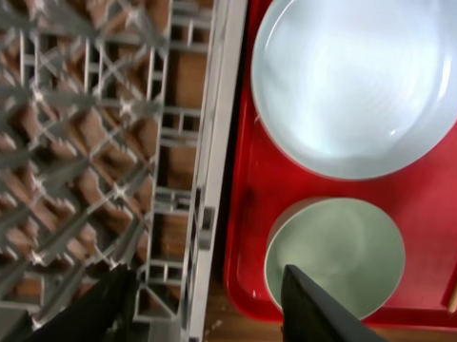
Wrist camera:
(1) Tell me how far into the scene the red tray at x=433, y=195 sits, measured from the camera. I need it in millimetres.
Solution: 298 mm
(2) Sideways move to line up with the red tray, please. I need it in millimetres.
Solution: right 218 mm
